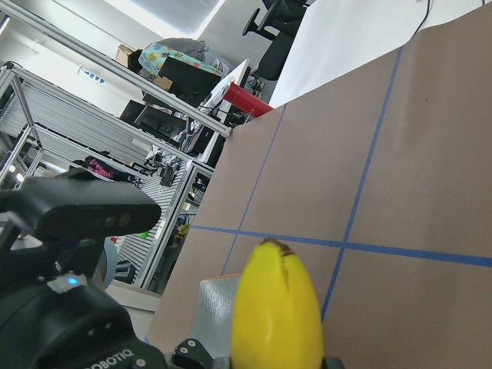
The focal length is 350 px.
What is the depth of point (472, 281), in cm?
38.2
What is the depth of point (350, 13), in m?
1.187
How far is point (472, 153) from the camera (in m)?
0.450
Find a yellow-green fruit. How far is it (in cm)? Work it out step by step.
Pixel: (277, 330)
Endpoints: (234, 304), (317, 304)
Size in pixels = 317 - 234 = 83 px
Physical size ≈ 3.7 cm
Distance = focal length · physical size / size in pixels = 350 · 3.7 / 83 = 15.6 cm
